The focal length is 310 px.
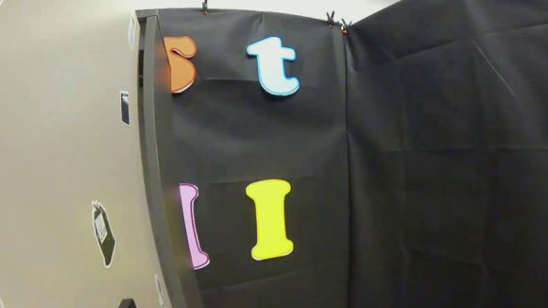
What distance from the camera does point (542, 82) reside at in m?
0.549

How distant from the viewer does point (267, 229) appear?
1044mm

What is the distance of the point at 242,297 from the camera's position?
3.191 ft

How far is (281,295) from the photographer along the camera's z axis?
102.6cm

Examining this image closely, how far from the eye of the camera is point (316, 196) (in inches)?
44.06

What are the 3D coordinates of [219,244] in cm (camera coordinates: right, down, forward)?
(-18.4, 33.6, 97.2)

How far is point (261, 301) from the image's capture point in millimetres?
994

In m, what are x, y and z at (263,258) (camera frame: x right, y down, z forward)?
(-0.042, 0.417, 1.028)

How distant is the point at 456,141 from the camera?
0.798 metres

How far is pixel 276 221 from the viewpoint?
106.0 centimetres

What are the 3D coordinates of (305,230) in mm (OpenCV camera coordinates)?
(111, 316, 1090)

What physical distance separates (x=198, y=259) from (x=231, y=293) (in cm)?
18.4

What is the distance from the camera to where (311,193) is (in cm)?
111.3
